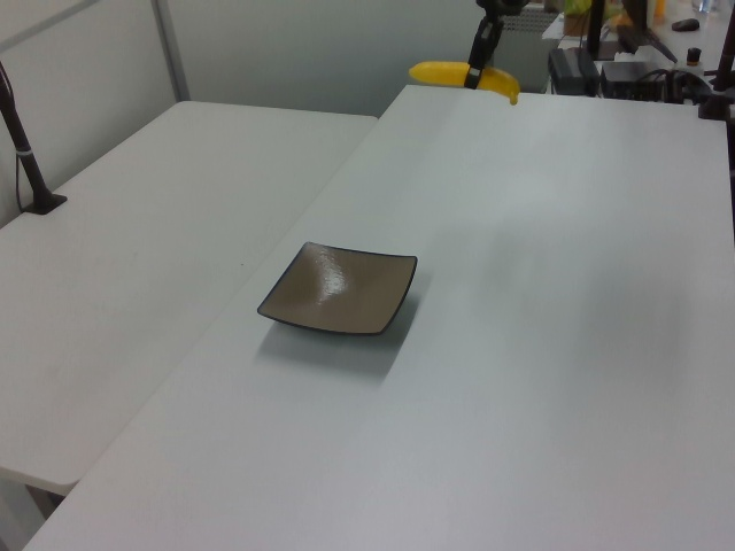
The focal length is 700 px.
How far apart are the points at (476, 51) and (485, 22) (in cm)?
4.5
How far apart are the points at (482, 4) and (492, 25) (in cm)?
3.6
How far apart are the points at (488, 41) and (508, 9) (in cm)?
5.8
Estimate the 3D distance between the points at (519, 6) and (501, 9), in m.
0.03
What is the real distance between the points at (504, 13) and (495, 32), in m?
0.04
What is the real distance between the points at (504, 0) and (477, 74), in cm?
12.4
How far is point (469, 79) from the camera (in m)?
1.16
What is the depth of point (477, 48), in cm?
110.2
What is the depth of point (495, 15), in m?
1.09
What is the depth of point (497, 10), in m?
1.08
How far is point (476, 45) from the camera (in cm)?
109.7
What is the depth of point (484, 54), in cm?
110.6
